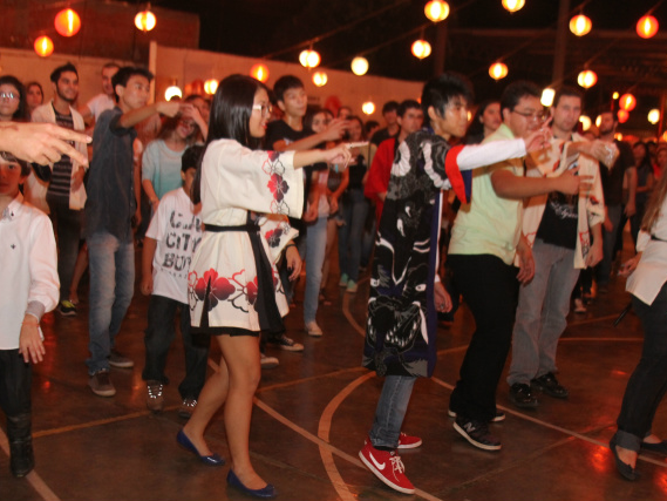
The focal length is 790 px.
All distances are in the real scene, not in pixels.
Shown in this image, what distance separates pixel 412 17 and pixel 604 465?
1809 centimetres

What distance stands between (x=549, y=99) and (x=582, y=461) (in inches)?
558

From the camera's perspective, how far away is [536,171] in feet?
17.2

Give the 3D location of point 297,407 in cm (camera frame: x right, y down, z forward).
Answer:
(-23, 101, 508)

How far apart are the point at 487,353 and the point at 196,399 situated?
1.78m

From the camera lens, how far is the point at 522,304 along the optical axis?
544 cm

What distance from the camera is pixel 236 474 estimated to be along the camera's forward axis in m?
3.76

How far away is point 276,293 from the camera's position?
12.4 ft

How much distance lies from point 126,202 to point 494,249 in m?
2.47

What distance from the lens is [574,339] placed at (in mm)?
7554

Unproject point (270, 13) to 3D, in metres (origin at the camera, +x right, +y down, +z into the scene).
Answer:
(-1.71, -6.40, 21.33)

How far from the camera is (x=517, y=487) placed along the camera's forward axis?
161 inches

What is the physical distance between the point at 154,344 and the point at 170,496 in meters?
1.29

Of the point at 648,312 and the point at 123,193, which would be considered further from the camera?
the point at 123,193

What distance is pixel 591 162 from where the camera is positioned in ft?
18.2

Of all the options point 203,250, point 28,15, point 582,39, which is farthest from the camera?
point 582,39

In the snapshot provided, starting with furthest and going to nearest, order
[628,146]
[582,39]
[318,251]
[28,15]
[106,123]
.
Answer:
[582,39] > [28,15] > [628,146] > [318,251] > [106,123]

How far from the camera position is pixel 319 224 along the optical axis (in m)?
6.83

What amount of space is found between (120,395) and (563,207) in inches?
127

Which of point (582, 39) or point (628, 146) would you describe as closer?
point (628, 146)

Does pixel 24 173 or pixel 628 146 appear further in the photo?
pixel 628 146

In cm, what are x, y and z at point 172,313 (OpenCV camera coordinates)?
(-100, 39, 493)

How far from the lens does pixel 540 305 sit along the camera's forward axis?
5435 millimetres
